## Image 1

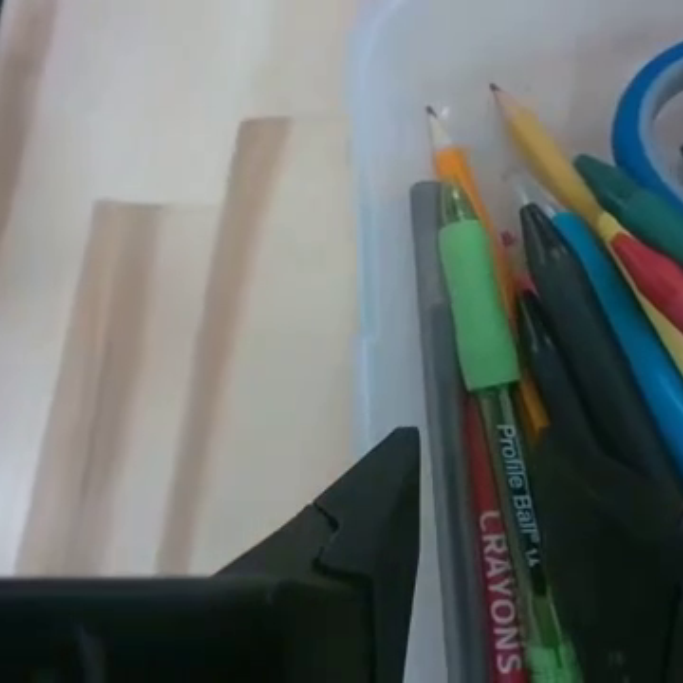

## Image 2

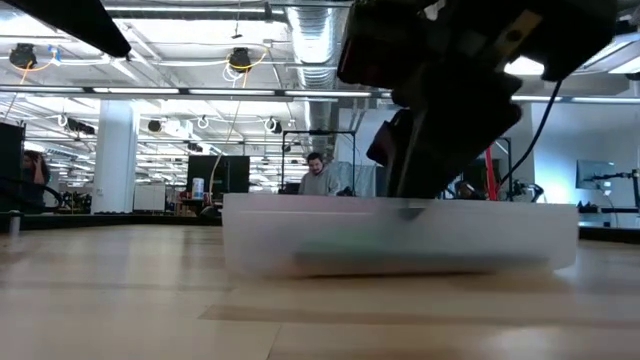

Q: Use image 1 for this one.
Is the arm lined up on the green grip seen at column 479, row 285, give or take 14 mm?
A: No.
